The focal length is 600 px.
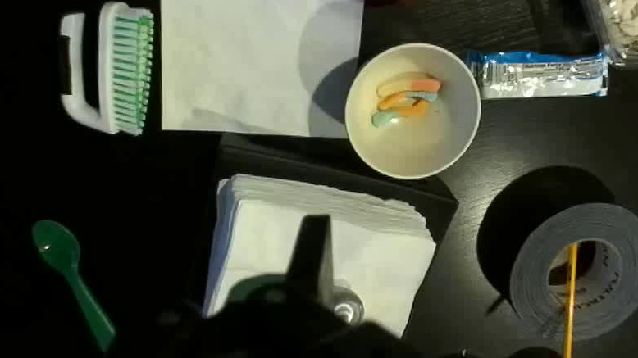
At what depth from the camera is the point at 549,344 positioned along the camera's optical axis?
0.646m

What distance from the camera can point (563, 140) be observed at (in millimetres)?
573

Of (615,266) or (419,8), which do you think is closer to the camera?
(419,8)

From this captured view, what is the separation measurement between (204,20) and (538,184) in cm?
35.2

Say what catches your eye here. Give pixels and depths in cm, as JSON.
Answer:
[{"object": "flat napkin", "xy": [256, 40], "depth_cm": 52.4}, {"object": "tape roll", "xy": [617, 276], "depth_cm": 59.1}]

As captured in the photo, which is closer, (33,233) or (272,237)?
(272,237)

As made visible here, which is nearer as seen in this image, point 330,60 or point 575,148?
point 330,60

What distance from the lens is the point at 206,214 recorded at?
54.0 cm

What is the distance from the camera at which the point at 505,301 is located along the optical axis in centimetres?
62.7

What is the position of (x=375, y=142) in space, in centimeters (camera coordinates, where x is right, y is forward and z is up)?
(5.0, 52.5, 3.2)

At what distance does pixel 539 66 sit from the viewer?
21.10 inches

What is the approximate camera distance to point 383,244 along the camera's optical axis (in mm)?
506

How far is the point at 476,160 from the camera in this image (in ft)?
1.881

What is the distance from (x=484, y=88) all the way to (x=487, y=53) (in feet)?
0.108

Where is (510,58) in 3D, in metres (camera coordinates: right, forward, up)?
(0.175, 0.532, 0.110)

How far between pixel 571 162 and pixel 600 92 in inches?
2.96

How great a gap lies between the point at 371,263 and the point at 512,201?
0.176 metres

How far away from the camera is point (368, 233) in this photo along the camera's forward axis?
0.501m
